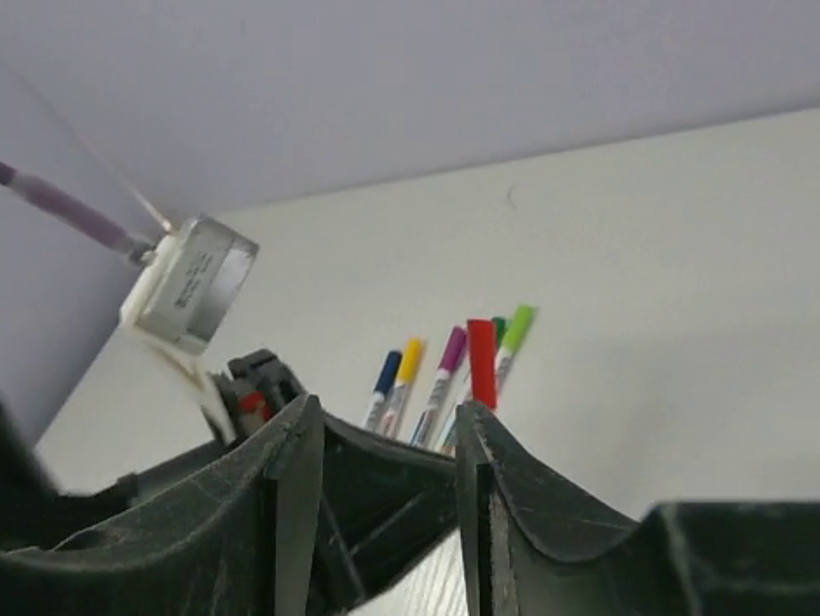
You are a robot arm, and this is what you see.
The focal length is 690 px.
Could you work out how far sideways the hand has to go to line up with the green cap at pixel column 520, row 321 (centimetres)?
8.2 cm to the right

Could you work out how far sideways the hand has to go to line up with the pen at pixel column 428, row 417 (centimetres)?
1.1 cm to the right

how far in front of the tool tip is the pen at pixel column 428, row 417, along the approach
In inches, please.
around 7.4 in

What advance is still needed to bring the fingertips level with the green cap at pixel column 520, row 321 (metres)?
around 0.258 m

